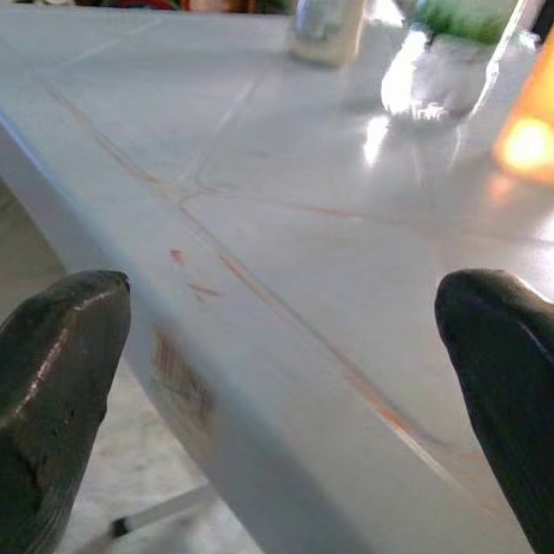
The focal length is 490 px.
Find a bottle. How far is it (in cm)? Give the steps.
Pixel: (325, 30)
Edges: (296, 11), (361, 22)
Apparent size = sqrt((361 - 296)^2 + (22 - 11)^2) = 66 px
Actual size ≈ 5.4 cm
Depth = focal length * actual size / apparent size = 490 * 5.4 / 66 = 40.1 cm
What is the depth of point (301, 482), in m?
0.110
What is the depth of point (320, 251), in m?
0.190
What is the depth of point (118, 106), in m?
0.264
